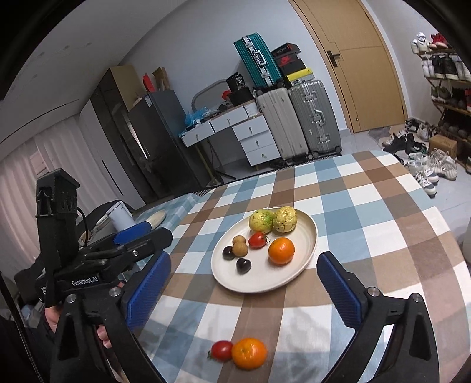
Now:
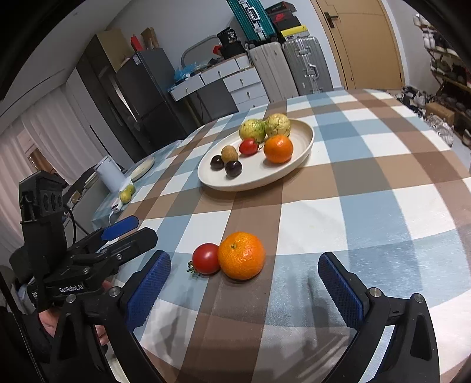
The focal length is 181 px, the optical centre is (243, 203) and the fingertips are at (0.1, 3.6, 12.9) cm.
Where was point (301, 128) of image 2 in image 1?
[306, 221]
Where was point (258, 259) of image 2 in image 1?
[262, 358]
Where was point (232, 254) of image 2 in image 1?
[242, 355]
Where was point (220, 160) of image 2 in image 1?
[231, 252]
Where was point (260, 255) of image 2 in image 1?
[263, 355]
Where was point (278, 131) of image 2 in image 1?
[285, 227]
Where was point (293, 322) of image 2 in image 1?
out of view
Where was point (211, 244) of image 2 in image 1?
[227, 341]
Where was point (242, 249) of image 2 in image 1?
[249, 352]
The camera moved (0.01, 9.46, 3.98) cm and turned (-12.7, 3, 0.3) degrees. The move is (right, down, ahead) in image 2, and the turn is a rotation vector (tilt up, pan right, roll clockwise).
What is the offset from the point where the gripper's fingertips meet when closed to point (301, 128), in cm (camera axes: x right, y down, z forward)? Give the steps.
Same point in image 1: (306, 221)
Lens distortion: too large to triangulate
Estimated depth ≈ 28.9 cm
Right of the camera ≈ 10.3 cm
Down from the camera ≈ -13.3 cm
Offset = (right, down, depth) − fingertips = (10.3, -13.3, 28.9) − (0.1, 3.6, 12.9) = (10.2, -16.9, 16.0) cm
Is that point where the fingertips would close? no
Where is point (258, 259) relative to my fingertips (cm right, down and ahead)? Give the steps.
Same point in image 1: (262, 358)
Lens distortion: too large to triangulate
Estimated depth ≈ 14.7 cm
Right of the camera ≈ 1.3 cm
Down from the camera ≈ 4.7 cm
Offset = (right, down, depth) − fingertips = (1.3, 4.7, 14.7) − (0.1, 3.6, 12.9) = (1.2, 1.1, 1.8) cm
Is that point where the fingertips would close? maybe
